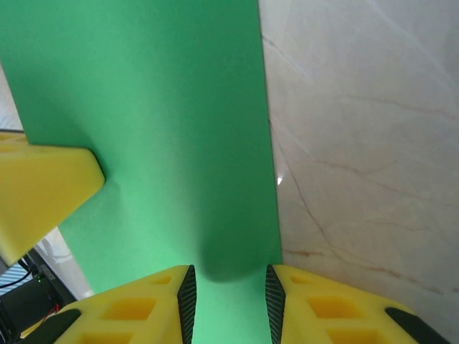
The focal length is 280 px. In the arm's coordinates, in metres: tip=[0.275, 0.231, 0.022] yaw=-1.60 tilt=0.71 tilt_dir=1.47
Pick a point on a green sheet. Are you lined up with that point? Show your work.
Green sheet: at (152, 84)
Where the gripper would land, going straight down: (243, 267)
Error right in the picture ≈ -0.030 m
Error up in the picture ≈ 0.060 m
Picture right, in the arm's axes = (cos(yaw), sin(yaw)) = (cos(-1.60), sin(-1.60)) = (-0.029, -1.000)
Picture up, in the arm's axes = (-sin(yaw), cos(yaw)) = (1.000, -0.029)
Move = error right · picture right + error up · picture up = -0.030 · (-0.029, -1.000) + 0.060 · (1.000, -0.029) = (0.061, 0.028) m
New position = tip + move = (0.275, 0.231) + (0.061, 0.028) = (0.336, 0.259) m
Distance to move = √(0.061² + 0.028²) = 0.067 m
Lined up (within 0.02 m)? 0.067 ≥ 0.02, so no
